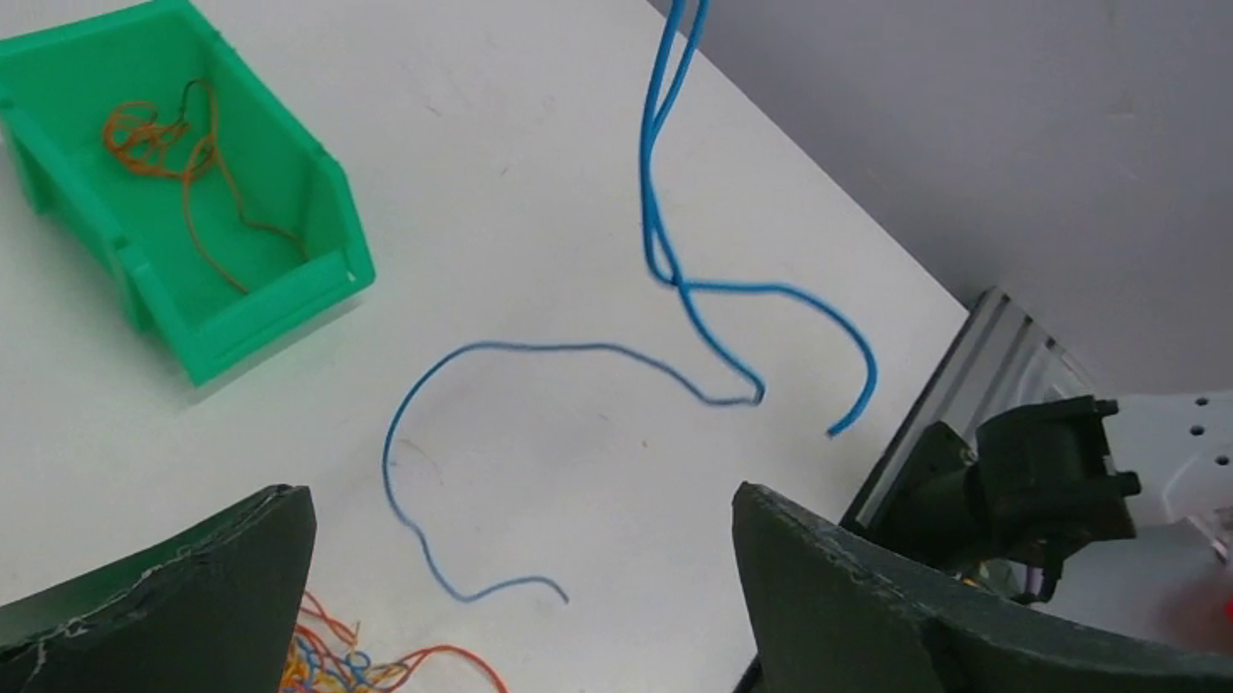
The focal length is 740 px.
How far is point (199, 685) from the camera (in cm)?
9.9
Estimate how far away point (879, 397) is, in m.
0.567
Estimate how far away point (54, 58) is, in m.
0.357
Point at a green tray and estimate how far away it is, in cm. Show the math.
Position in the image: (53, 76)
Opposite edges: (81, 239), (263, 84)
Size in the image = √((263 − 81)² + (239 − 84)²) = 239 px
Actual size ≈ 12.4 cm
Depth = focal length × actual size / size in the image = 740 × 12.4 / 239 = 38.4 cm
